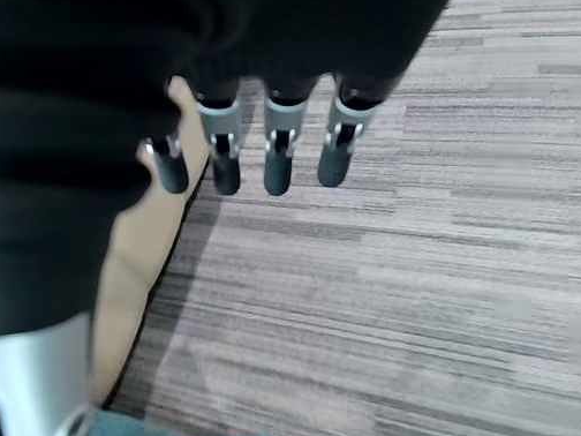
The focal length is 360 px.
Question: For the log: distance between the surface at (407, 341) and the surface at (511, 210)?
[A] 28.6 centimetres [B] 44.1 centimetres [C] 68.0 centimetres [D] 18.5 centimetres
Answer: A

Question: Say how far the surface at (283, 413) is from the surface at (233, 391).
[A] 3.6 centimetres [B] 1.7 centimetres [C] 7.9 centimetres [D] 0.8 centimetres
Answer: C

Question: What's the camera depth reading for the surface at (233, 391)?
[A] 12.5 centimetres [B] 25.4 centimetres [C] 105.2 centimetres [D] 51.7 centimetres
Answer: D

Question: How much distance separates the camera from the surface at (407, 341)?
[A] 53.2 centimetres [B] 89.5 centimetres
Answer: A

Question: Where along the depth axis is the surface at (283, 413), counting from the camera?
[A] 7.3 centimetres [B] 13.7 centimetres [C] 26.0 centimetres [D] 49.4 centimetres
Answer: D

Question: Next, the distance between the surface at (69, 291) and the surface at (326, 421).
[A] 5.6 centimetres [B] 24.3 centimetres [C] 11.7 centimetres [D] 50.4 centimetres
Answer: D

Question: From this vantage point, how far off is the surface at (69, 291)?
[A] 6.1 centimetres [B] 2.1 centimetres [C] 1.3 centimetres [D] 3.6 centimetres
Answer: A

Question: Which is the more distant of the surface at (511, 210) and the surface at (108, 264)?
[A] the surface at (108, 264) [B] the surface at (511, 210)
Answer: B

